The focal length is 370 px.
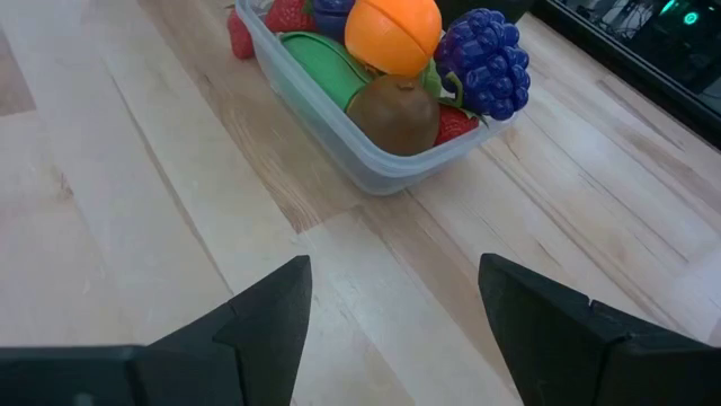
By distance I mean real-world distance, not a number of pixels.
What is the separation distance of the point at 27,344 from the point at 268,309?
0.146 m

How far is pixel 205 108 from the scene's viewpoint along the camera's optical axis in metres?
0.241

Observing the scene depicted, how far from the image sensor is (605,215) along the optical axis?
0.268m

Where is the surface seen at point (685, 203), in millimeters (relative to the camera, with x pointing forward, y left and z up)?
(297, -265, 2)

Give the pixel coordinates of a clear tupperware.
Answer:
(372, 169)

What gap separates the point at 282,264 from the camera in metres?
0.192

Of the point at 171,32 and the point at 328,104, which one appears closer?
the point at 328,104

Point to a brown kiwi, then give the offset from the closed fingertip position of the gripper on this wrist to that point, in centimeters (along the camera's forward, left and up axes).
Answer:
(393,115), offset (7.5, -0.6, 6.4)

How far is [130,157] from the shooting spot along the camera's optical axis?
0.208 metres

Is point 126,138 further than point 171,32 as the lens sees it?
No

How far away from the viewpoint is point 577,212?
10.35 inches

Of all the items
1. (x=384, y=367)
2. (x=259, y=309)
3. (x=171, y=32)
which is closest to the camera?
(x=259, y=309)

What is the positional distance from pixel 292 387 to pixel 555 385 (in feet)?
0.188

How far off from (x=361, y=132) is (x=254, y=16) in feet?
0.365

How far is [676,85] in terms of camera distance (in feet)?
1.224

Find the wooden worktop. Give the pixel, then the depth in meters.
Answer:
(134, 226), 0.186 meters

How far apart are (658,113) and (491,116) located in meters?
0.287

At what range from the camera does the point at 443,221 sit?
232 mm

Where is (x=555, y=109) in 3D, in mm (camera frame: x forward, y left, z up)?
(334, -178, 88)

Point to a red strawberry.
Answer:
[240, 36]

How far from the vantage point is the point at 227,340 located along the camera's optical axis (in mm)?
59
